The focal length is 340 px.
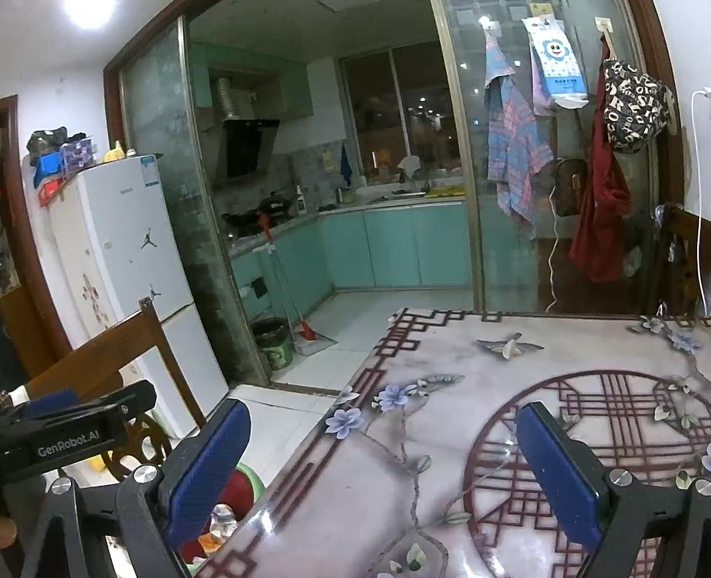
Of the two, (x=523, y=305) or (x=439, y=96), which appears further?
(x=439, y=96)

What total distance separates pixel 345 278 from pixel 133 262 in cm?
199.0

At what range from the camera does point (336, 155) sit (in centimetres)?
323.7

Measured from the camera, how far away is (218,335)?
6.438 feet

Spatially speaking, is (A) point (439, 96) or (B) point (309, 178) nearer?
(A) point (439, 96)

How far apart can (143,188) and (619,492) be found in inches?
72.95

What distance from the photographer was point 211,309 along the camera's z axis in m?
1.90

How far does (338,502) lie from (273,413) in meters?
1.46

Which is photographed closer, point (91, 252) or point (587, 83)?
point (587, 83)

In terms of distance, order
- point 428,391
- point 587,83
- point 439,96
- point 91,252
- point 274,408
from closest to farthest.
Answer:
point 428,391, point 587,83, point 91,252, point 274,408, point 439,96

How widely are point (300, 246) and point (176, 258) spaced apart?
120.2 cm

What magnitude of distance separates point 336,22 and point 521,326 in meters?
2.73

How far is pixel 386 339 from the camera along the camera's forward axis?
2.332 ft

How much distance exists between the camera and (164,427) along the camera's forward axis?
1.57 metres

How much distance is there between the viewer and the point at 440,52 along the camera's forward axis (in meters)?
2.51

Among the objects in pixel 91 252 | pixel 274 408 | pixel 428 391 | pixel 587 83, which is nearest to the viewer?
pixel 428 391

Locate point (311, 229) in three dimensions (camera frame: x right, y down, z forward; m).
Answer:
(-0.374, -0.498, 2.850)

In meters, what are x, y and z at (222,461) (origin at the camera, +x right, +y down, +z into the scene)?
(-0.042, 0.052, 0.090)

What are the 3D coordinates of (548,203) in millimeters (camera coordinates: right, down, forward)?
(636, -293, 986)

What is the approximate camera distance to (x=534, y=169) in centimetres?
94.3

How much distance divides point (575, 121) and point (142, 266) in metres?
1.88

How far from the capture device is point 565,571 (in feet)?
0.65

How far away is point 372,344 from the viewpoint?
86.76 inches
